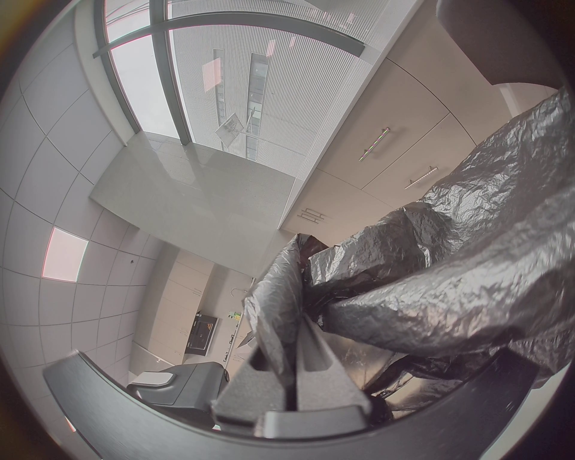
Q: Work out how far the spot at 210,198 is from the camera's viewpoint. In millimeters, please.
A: Around 1221 mm
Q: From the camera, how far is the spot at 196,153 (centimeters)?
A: Around 131.4 cm
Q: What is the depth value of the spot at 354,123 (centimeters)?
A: Around 37.5 cm
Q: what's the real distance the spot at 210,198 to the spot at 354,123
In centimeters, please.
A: Around 119.9 cm
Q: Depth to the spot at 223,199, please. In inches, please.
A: Around 49.1 in
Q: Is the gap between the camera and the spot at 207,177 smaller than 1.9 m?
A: Yep
